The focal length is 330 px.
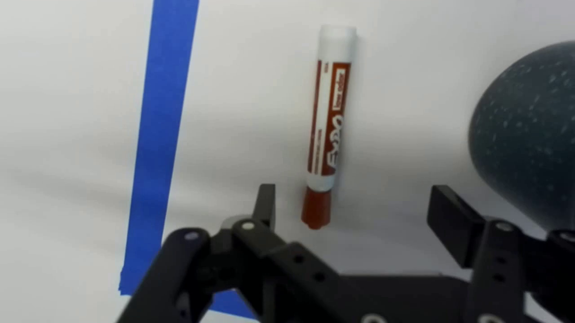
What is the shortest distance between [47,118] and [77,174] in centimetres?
3.8

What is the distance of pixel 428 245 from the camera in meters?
0.22

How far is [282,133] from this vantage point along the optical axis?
19.7 cm

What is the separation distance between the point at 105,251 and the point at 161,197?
0.206 feet

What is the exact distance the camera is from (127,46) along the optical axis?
18.2 cm

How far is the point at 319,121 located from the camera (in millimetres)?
181

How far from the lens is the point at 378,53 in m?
0.18

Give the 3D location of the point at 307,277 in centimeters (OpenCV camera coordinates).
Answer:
(0.5, 3.0, 8.5)

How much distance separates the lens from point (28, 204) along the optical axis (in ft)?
0.72

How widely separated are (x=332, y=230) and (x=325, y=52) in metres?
0.12

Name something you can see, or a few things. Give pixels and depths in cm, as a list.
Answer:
- orange marker (328, 121): 17.9 cm

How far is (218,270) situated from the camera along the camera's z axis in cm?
11.3

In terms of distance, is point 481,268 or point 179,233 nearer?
point 481,268

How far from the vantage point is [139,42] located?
0.593ft

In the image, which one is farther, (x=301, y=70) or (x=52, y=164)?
(x=52, y=164)

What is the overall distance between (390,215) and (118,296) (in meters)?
0.21

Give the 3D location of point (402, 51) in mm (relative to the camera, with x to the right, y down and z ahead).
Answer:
(61, -61, 179)

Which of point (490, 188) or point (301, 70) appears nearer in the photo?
point (301, 70)
